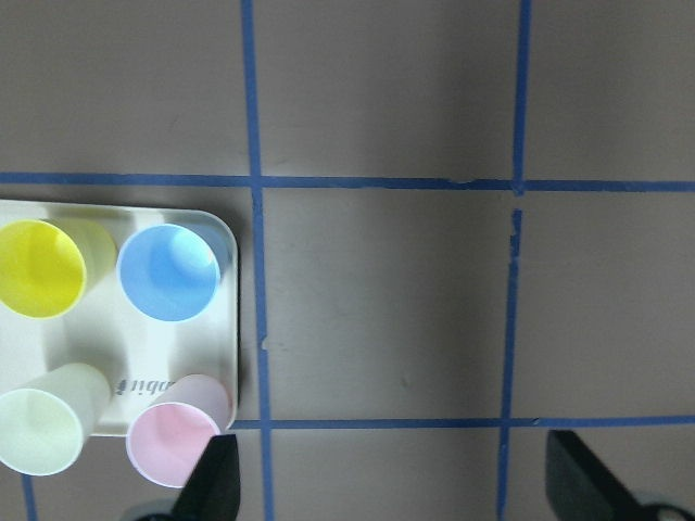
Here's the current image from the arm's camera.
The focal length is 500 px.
### Which lies at a shorter distance from the camera: point 596,469 or point 404,402?
Options: point 596,469 | point 404,402
point 596,469

### How far away from the viewer does point 658,72 sit?
Options: 149.4 in | 36.1 in | 73.4 in | 17.7 in
17.7 in

### What's the spatial distance between point 85,504 and point 286,161?
Options: 32.1 in | 65.5 in | 133.7 in | 15.7 in
15.7 in

### what depth is point 286,161 at
Options: 17.9 in | 9.7 in
17.9 in

